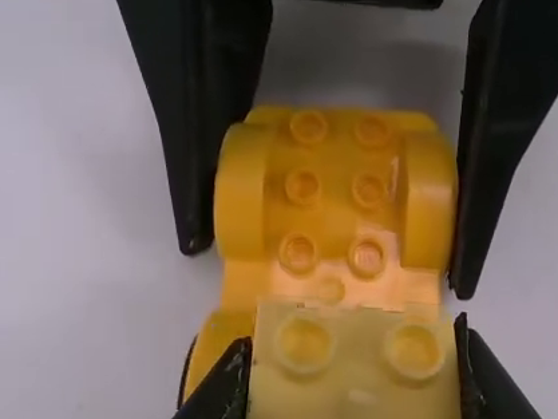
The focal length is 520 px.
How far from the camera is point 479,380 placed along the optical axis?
7.3 centimetres

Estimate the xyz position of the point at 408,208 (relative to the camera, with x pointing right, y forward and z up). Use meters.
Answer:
(0.029, 0.114, 0.000)

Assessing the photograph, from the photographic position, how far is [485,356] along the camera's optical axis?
0.079m

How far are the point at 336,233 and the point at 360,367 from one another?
1.74 inches

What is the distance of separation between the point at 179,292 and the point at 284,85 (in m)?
0.070

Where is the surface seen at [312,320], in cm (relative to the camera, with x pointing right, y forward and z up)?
(0.6, 8.7, -1.8)

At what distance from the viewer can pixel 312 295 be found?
12.0cm

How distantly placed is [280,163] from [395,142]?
0.028 metres

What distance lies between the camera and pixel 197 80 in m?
0.117

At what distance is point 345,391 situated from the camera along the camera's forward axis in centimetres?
8.2

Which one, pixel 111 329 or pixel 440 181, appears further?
pixel 111 329

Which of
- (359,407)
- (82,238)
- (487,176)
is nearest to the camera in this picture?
(359,407)

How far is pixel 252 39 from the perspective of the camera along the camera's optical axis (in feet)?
0.477

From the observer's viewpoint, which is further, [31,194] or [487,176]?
[31,194]

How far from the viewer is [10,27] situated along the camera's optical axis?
177 mm

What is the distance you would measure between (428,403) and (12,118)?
0.148 m

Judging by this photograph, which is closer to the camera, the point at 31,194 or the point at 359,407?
the point at 359,407

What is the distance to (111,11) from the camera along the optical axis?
177 millimetres

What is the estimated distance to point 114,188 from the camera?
0.157 metres

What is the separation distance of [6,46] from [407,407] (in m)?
0.167

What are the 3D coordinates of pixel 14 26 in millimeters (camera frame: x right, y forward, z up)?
(-87, 178, 61)

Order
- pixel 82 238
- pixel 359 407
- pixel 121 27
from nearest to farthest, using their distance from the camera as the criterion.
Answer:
pixel 359 407 < pixel 82 238 < pixel 121 27
